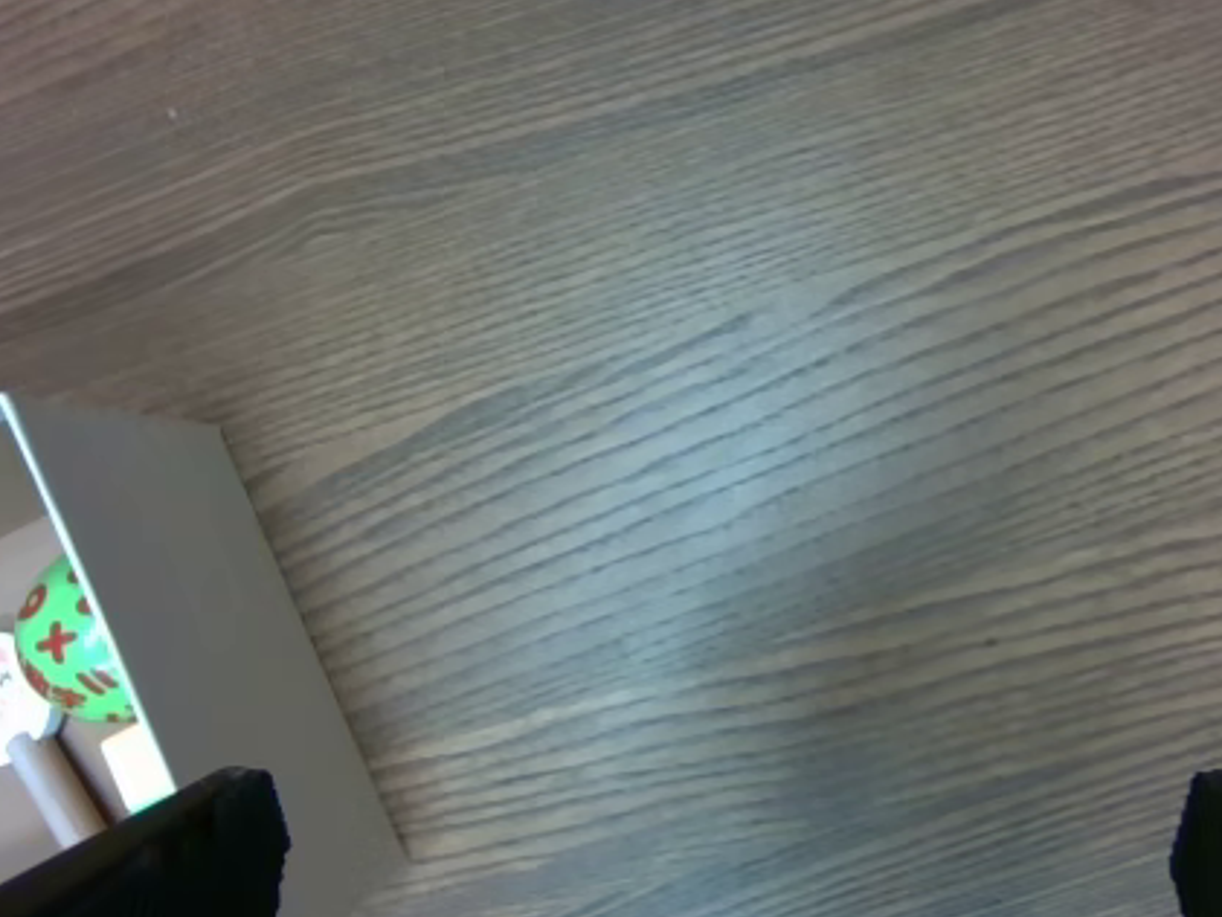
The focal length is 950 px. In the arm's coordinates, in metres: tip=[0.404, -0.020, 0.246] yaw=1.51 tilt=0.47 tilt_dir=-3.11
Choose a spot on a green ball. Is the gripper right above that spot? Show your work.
Green ball: pixel (68, 660)
Spot straight below the gripper: (748, 602)
Gap right in the picture ≈ -0.216 m
Gap up in the picture ≈ -0.017 m
Picture right, in the arm's axes = (cos(yaw), sin(yaw)) = (cos(1.51), sin(1.51)) = (0.061, 0.998)
Picture up, in the arm's axes = (-sin(yaw), cos(yaw)) = (-0.998, 0.061)
Move = gap right * picture right + gap up * picture up = -0.216 * (0.061, 0.998) + (-0.017) * (-0.998, 0.061) = (0.004, -0.217) m
Goal = tip + move = (0.404, -0.020) + (0.004, -0.217) = (0.408, -0.237) m
Distance to move = sqrt(0.004^2 + (-0.217)^2) = 0.217 m
Lined up (within 0.02 m)? 0.217 >= 0.02, so no
